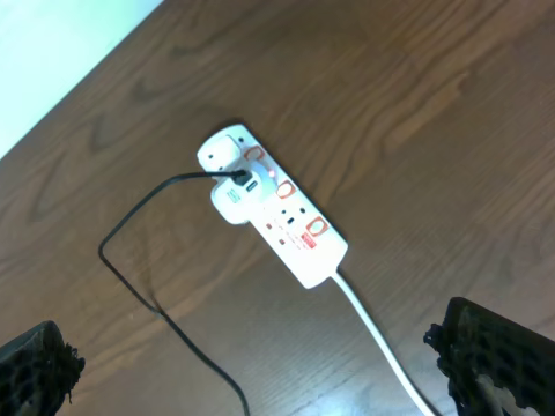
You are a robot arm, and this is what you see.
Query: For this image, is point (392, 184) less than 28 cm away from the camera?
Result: no
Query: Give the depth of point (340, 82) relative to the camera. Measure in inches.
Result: Around 18.2 in.
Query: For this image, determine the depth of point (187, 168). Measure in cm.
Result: Depth: 47.5 cm.
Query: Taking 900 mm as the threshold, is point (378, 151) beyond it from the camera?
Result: no
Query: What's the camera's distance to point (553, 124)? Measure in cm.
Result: About 42.0 cm from the camera.
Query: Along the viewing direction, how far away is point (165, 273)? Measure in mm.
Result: I'd say 465 mm.
